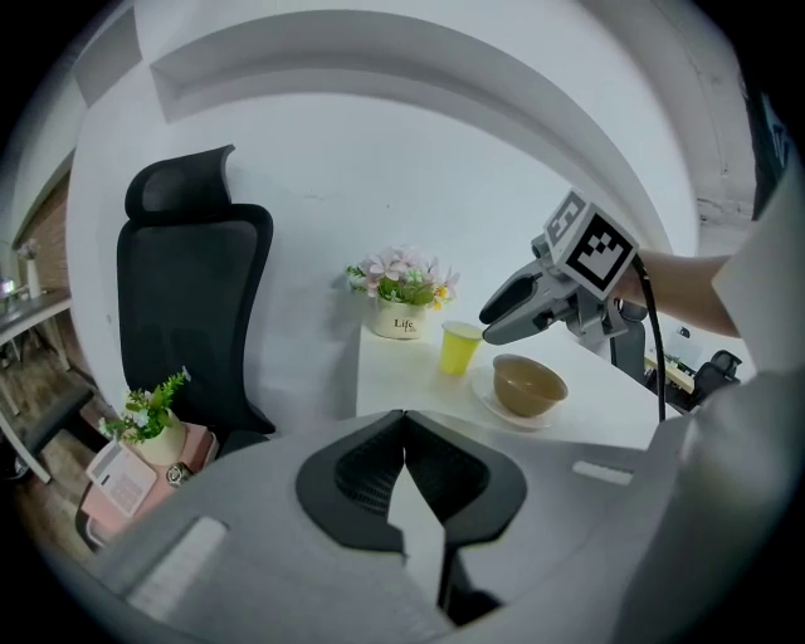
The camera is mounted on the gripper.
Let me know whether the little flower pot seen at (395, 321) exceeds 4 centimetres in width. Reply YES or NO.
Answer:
YES
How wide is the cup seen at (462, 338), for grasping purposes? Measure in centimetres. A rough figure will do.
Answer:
Looks like 5 centimetres.
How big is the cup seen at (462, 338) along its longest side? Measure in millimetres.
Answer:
About 91 millimetres.
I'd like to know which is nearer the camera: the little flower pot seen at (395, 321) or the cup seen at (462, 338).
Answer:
The cup is the nearer one.
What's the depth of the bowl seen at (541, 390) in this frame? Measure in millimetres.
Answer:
It's about 249 millimetres away.
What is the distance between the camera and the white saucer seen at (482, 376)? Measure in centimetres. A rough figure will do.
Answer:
Around 30 centimetres.
